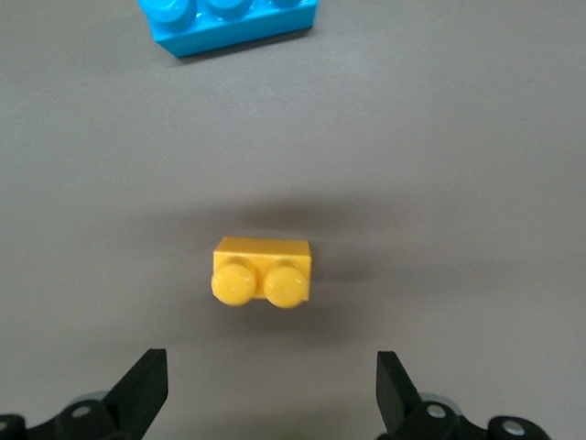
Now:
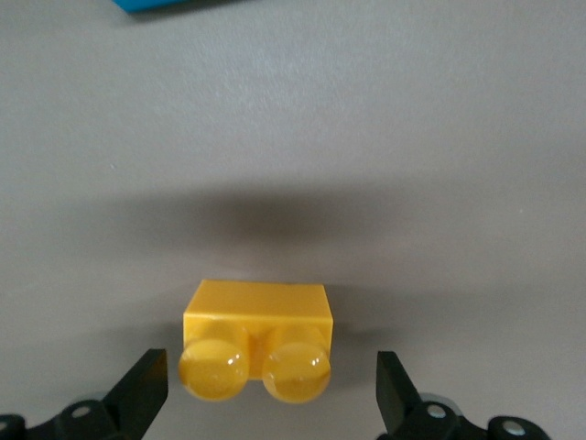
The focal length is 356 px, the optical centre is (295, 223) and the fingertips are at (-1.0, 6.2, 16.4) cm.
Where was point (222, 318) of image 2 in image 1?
[237, 255]
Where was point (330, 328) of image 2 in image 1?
[308, 263]
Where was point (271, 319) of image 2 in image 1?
[269, 256]
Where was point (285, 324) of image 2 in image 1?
[278, 259]
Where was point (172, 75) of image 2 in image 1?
[205, 97]
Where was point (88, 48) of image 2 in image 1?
[151, 80]
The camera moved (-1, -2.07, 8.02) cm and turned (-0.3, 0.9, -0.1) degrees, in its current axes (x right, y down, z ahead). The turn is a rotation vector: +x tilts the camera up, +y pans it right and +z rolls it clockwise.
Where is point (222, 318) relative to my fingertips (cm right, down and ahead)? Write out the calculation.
Same point in image 1: (237, 255)
Lens distortion: small
With the camera's turn undone = (237, 255) rotated by (0.3, -0.9, 0.1) degrees = (231, 253)
Parallax in y = 253 - 318 = -65 px
Pixels from centre = 253 - 223 = 30 px
Depth = (focal length * move down - pixels from centre * move ahead) / parallax = (356 * (-2.07) - 30 * 8.02) / (-65) = (-736.92 - 240.6) / (-65) = -977.52 / (-65) = 15.0 cm
Right of the camera = (x - centre x) * depth / focal length = (222 - 295) * 15.0 / 356 = -3.1 cm
Down from the camera = (y - centre y) * depth / focal length = (318 - 223) * 15.0 / 356 = 4.0 cm
Offset = (right, down, depth) - fingertips = (-3.1, 4.0, 15.0) - (-1.0, 6.2, 16.4) = (-2.1, -2.2, -1.4) cm
Between the fingers? no
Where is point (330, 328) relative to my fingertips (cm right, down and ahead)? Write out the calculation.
Same point in image 1: (308, 263)
Lens distortion: small
With the camera's turn undone = (308, 263) rotated by (0.3, -0.9, 0.1) degrees = (302, 261)
Parallax in y = 261 - 328 = -67 px
Pixels from centre = 261 - 223 = 38 px
Depth = (focal length * move down - pixels from centre * move ahead) / parallax = (356 * (-2.07) - 38 * 8.02) / (-67) = (-736.92 - 304.76) / (-67) = -1041.68 / (-67) = 15.5 cm
Right of the camera = (x - centre x) * depth / focal length = (330 - 295) * 15.5 / 356 = 1.5 cm
Down from the camera = (y - centre y) * depth / focal length = (328 - 223) * 15.5 / 356 = 4.6 cm
Offset = (right, down, depth) - fingertips = (1.5, 4.6, 15.5) - (-1.0, 6.2, 16.4) = (2.5, -1.6, -0.9) cm
Between the fingers? maybe
